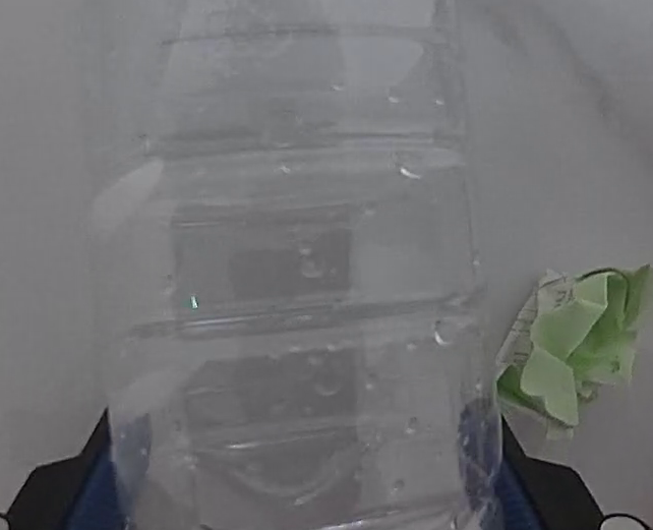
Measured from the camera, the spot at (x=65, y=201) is 12.4 cm away.
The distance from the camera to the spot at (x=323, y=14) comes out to 7.4 cm.
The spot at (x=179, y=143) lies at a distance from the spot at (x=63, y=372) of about 7.4 cm.
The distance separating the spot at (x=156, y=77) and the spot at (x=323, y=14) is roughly 2.2 cm.
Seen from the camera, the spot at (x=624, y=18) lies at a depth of 16.0 cm.
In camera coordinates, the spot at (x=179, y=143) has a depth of 7.1 cm.
